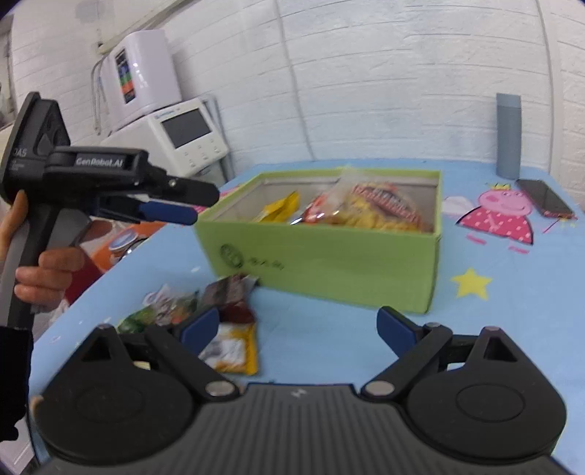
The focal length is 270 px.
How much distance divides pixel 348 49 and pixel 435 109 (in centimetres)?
25.9

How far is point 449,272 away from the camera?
279 millimetres

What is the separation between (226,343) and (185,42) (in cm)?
96.3

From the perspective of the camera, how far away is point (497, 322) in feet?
0.674

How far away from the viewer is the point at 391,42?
1.604ft

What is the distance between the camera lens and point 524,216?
1.077 ft

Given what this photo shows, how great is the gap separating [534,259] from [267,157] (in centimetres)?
76.0

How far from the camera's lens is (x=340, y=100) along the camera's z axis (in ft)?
2.075

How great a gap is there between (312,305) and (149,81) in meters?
0.787

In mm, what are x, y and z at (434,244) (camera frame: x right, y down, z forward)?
(103, 2, 194)

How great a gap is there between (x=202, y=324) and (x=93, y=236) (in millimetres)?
153

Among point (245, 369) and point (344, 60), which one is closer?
point (245, 369)

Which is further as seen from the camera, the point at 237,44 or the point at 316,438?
the point at 237,44

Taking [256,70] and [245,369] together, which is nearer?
[245,369]

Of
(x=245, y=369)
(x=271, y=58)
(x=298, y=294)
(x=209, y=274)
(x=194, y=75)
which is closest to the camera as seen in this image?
(x=245, y=369)

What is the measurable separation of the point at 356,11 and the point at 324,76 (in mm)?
205

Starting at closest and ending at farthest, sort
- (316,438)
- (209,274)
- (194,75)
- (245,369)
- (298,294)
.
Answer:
(316,438) → (245,369) → (298,294) → (209,274) → (194,75)

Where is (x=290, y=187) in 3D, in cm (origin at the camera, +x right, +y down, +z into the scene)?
(-1.7, -8.7, 42.4)

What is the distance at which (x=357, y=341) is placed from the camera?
9.28 inches

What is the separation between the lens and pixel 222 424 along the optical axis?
42 mm

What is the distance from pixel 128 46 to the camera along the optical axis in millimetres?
526

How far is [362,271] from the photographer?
0.244 m

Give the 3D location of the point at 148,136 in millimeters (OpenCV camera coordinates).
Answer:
(-443, -307, 657)
